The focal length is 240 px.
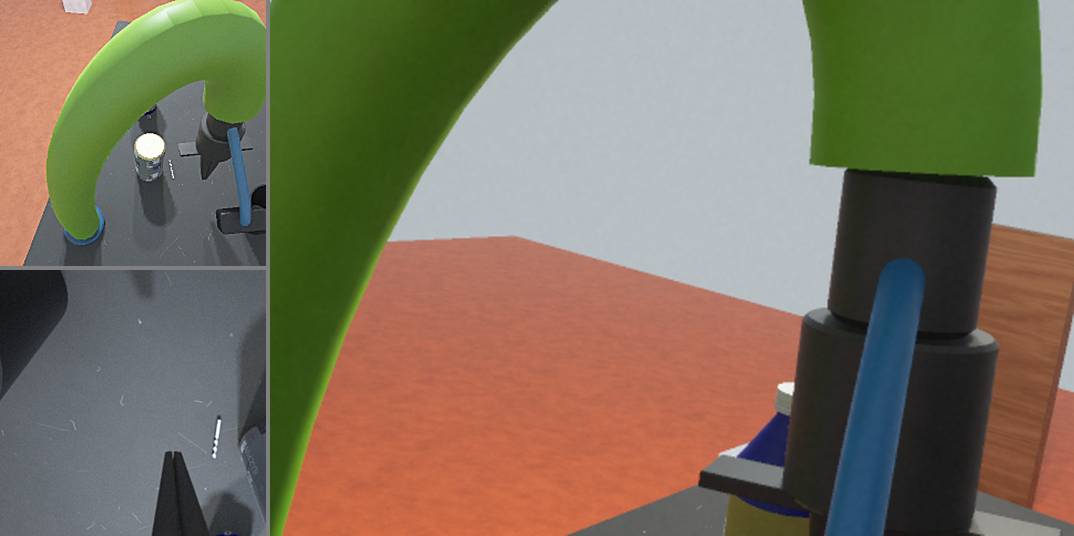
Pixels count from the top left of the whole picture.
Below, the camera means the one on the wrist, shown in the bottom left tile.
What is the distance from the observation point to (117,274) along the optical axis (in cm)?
16.5

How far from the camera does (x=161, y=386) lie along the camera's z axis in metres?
0.212

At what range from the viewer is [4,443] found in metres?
0.277

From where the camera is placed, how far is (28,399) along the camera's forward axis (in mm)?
238

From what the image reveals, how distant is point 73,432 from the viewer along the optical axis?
0.256 metres

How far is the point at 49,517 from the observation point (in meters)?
0.353

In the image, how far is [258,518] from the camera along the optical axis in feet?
1.013

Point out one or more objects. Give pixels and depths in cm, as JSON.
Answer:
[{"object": "nut", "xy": [227, 531], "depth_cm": 32.2}]

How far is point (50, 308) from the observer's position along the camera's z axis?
0.140 metres
